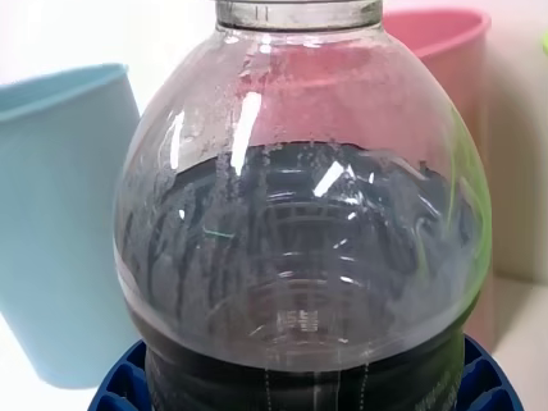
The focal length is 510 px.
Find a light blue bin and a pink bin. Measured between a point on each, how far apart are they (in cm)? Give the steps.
Light blue bin: pixel (63, 156), depth ≈ 32.8 cm
Pink bin: pixel (455, 48), depth ≈ 24.1 cm
Gap in the image plane ≈ 23.5 cm
Depth gap = 32.8 − 24.1 = 8.7 cm
Straight-line distance = √(gap in the image plane² + depth gap²) = √(23.5² + 8.7²) = 25.1 cm
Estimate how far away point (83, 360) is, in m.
0.381
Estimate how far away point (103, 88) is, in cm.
34.5
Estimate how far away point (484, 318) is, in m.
0.330
